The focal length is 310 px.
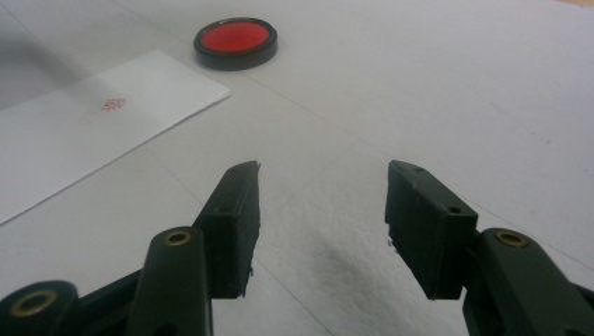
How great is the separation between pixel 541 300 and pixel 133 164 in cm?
18.4

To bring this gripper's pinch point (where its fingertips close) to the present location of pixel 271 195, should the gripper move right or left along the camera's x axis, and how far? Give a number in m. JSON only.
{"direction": "left", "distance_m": 0.022}

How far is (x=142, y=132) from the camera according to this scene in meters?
0.19

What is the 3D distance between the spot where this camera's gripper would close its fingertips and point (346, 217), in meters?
0.04

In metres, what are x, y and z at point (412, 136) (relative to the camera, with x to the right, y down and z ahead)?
(0.069, -0.019, 0.181)

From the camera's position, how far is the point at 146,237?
142 mm

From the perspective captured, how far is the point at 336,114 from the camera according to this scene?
0.20 m

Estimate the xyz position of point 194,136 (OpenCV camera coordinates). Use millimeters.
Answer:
(-63, -19, 188)

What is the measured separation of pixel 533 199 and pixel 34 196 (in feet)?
0.84

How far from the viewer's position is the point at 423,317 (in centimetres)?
11.5

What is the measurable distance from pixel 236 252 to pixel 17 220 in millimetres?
147

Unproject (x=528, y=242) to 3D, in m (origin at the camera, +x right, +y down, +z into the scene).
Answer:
(0.048, 0.016, 0.063)

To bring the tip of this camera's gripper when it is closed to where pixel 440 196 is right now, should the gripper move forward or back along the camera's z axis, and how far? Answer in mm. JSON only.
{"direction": "back", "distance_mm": 39}

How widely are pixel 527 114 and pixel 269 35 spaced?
0.19m

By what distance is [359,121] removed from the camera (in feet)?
0.63

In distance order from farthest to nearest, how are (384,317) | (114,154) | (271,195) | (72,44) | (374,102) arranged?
(72,44) → (374,102) → (114,154) → (271,195) → (384,317)

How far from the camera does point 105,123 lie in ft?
0.65

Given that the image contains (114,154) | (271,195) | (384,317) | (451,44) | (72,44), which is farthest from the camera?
(72,44)

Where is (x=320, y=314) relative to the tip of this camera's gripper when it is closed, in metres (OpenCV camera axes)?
(0.000, 0.050, 0.005)

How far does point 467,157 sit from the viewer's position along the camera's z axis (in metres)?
0.17

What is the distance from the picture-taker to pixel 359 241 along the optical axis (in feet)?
0.45

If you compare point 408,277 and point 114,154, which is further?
point 114,154

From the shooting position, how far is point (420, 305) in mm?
118

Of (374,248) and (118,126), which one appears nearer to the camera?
(374,248)

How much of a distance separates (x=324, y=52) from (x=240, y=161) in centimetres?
13.3

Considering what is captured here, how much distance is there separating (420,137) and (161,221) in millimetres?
150

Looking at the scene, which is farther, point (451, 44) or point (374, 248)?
point (451, 44)
